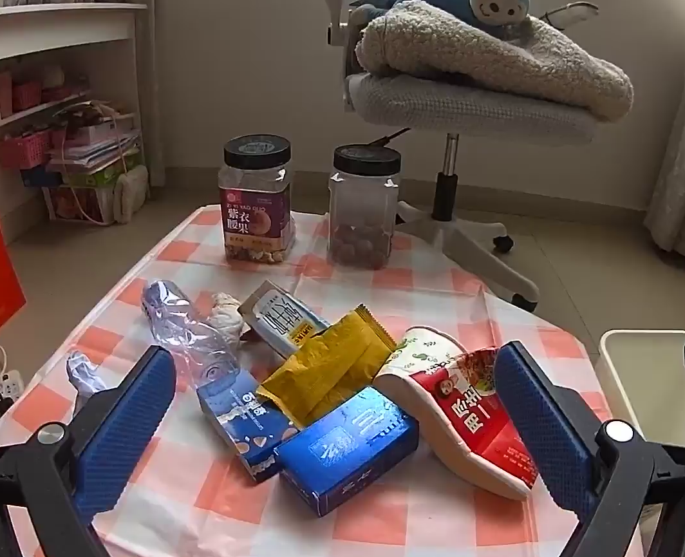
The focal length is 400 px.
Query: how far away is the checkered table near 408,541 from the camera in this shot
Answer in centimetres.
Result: Depth: 25.3 cm.
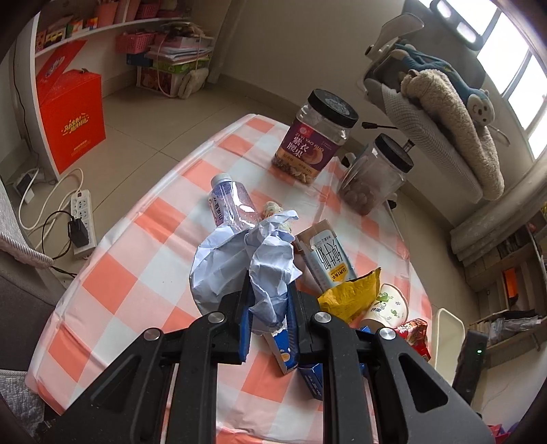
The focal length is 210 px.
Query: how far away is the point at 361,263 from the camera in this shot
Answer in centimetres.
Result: Depth: 35.5 cm.
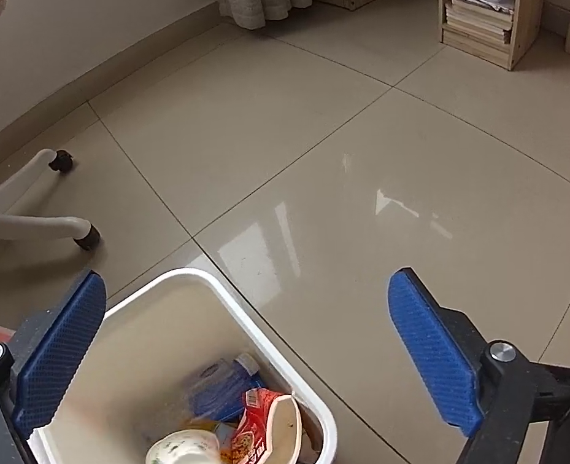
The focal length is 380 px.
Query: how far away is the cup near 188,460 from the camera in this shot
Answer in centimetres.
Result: Depth: 33.5 cm.
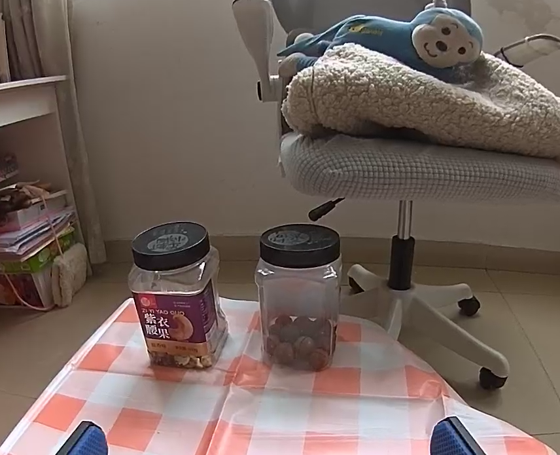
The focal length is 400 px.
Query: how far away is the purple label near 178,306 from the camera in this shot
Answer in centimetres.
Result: Depth: 44.6 cm.
